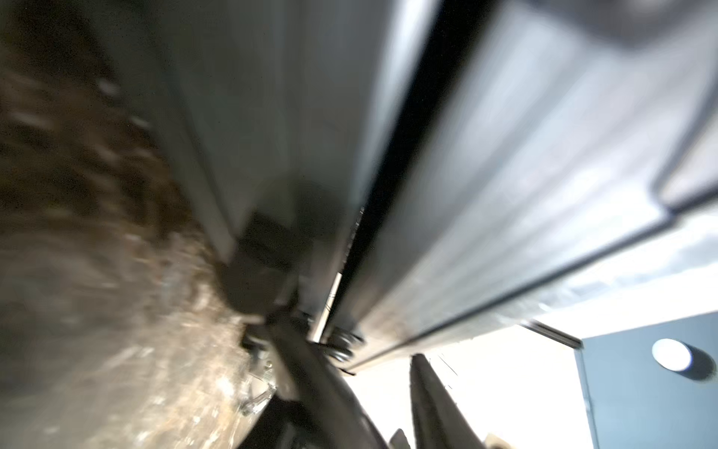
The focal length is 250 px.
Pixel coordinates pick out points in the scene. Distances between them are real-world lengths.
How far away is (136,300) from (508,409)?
0.95 meters

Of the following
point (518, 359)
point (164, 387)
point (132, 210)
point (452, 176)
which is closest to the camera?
point (452, 176)

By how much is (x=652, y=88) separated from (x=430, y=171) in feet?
0.07

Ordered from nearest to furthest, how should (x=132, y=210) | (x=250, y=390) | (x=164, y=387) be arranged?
(x=132, y=210)
(x=164, y=387)
(x=250, y=390)

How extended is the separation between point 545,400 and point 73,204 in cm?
106.9

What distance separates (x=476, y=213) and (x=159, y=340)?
11.3cm

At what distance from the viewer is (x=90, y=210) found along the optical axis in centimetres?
5.2

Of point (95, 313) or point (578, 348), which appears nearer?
point (95, 313)

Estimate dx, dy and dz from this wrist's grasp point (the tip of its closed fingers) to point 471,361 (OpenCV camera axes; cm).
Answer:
(34.9, 34.0, 66.6)

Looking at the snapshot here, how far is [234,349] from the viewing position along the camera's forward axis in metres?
0.18

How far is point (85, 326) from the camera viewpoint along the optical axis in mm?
61

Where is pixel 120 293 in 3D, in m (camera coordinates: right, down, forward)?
(-0.063, 0.017, 0.067)

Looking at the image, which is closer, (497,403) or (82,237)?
(82,237)

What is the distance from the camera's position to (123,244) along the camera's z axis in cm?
6.3

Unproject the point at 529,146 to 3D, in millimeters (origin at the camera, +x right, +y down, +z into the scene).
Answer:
(21, -9, 31)

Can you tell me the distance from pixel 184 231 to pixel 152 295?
2.0 centimetres

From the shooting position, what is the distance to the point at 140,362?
3.33 inches

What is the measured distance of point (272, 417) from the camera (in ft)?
0.21

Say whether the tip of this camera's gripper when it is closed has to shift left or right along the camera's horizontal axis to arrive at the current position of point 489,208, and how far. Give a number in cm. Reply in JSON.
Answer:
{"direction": "right", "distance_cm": 2.0}

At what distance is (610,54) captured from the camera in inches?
0.92

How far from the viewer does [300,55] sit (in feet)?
0.10

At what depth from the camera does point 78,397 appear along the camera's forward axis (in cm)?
6.6

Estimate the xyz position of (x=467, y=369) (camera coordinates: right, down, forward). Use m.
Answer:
(0.331, 0.405, 0.747)

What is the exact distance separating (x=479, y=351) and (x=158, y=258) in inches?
35.96

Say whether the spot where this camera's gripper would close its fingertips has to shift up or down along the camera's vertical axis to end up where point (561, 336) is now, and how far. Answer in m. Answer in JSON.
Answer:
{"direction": "down", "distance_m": 0.307}

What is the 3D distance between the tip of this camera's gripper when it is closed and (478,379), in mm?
830
